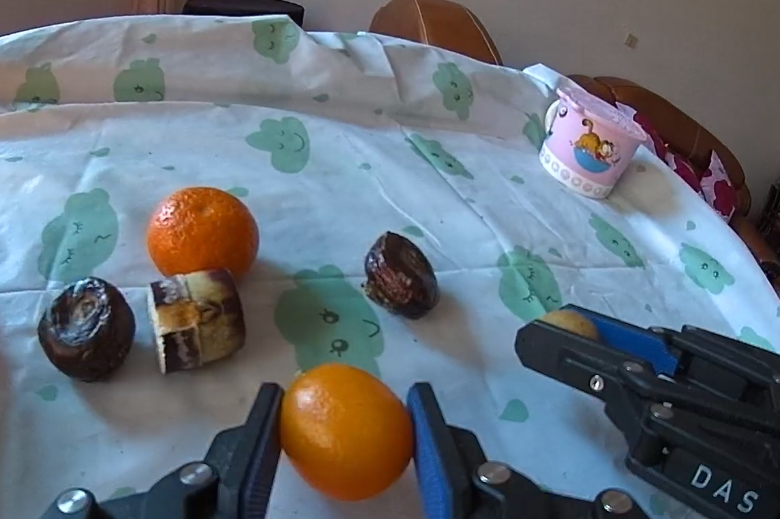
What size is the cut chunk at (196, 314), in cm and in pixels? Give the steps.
Physical size: about 3.1 cm
Edges: (188, 274), (206, 365)
Size in the image = sqrt((206 - 188)^2 + (365 - 274)^2) = 93 px
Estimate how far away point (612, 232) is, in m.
0.307
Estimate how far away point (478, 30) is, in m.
1.146
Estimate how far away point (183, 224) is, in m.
0.150
